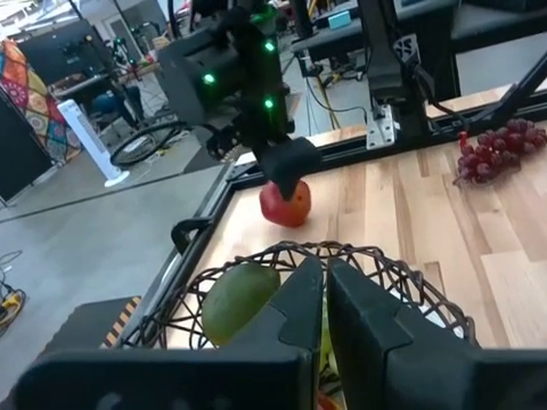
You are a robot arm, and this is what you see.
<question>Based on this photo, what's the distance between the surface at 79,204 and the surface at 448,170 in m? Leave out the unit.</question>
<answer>4.10</answer>
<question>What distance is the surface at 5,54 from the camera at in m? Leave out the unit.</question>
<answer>4.55</answer>
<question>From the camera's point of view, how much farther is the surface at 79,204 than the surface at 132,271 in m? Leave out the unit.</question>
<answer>1.50</answer>
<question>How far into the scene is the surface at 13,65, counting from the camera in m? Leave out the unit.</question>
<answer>4.61</answer>
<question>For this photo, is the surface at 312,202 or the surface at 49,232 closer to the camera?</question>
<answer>surface at 312,202</answer>
